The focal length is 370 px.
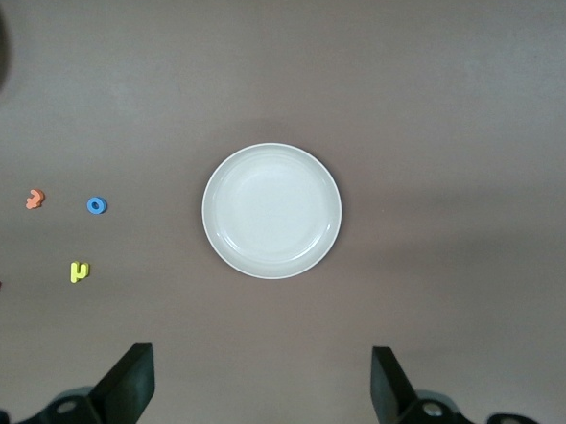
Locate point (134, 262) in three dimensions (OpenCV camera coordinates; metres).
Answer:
(-0.230, 0.078, 0.578)

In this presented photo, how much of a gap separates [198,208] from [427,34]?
1.322 feet

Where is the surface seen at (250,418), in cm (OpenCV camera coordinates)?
(-5.5, 35.7, 63.1)

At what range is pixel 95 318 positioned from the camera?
0.601 m

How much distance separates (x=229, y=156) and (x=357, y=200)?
197mm

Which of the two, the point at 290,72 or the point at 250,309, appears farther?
the point at 250,309

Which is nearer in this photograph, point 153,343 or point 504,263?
point 504,263

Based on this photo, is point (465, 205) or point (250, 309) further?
point (250, 309)

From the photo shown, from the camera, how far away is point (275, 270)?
0.558 m

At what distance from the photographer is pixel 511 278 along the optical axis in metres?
0.564

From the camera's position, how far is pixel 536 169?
53.0cm

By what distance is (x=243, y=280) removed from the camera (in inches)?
22.78

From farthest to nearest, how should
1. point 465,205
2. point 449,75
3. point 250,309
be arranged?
point 250,309, point 465,205, point 449,75

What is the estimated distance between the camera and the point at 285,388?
0.616 metres

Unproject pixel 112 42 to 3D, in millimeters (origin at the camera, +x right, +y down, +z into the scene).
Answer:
(-233, -232, 513)

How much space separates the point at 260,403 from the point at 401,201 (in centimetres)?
41.0

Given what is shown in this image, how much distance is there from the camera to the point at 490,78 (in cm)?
50.7

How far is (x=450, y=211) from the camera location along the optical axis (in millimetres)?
546

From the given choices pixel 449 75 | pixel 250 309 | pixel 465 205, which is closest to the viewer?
pixel 449 75

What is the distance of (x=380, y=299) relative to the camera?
57.8 centimetres

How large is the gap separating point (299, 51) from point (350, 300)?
14.77 inches

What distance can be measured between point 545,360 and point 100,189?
0.756 m

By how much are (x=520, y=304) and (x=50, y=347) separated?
2.519 feet
